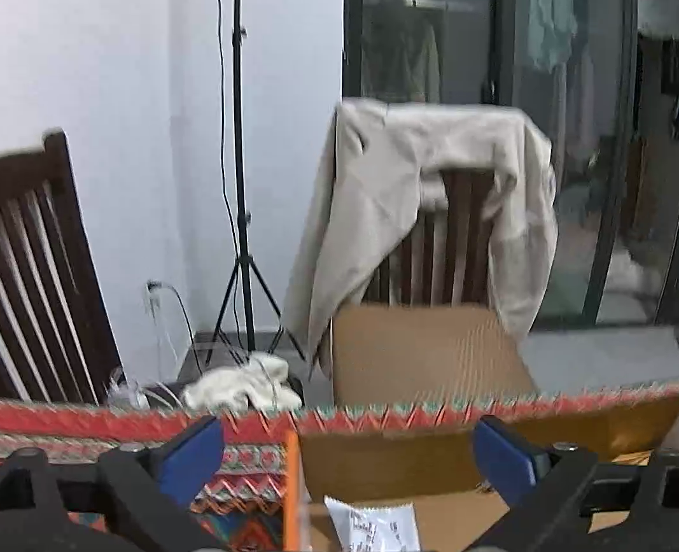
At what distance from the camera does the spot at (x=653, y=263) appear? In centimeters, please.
approx. 207.6 cm
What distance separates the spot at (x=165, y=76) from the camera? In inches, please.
approx. 55.8 in
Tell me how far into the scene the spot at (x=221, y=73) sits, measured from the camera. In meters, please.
approx. 1.475 m
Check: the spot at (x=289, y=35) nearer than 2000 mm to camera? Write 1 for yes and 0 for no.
1
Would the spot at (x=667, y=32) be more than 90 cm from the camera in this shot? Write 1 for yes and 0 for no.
1
